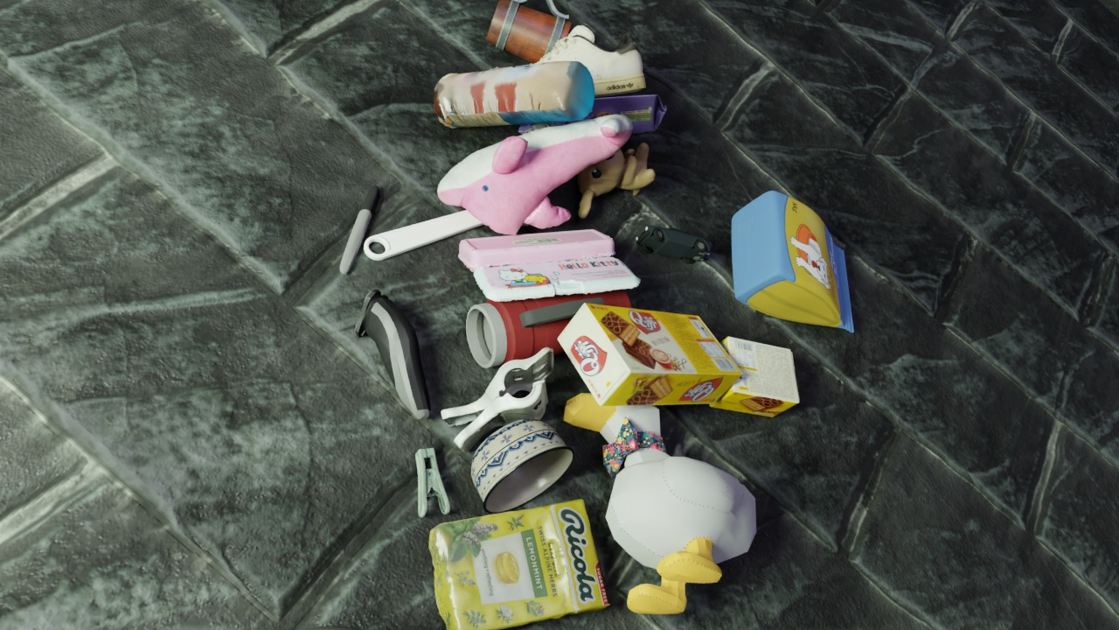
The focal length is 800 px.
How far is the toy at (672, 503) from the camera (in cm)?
92.9
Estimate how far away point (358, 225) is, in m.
0.988
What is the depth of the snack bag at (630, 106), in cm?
117.6
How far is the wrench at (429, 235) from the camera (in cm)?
105.5
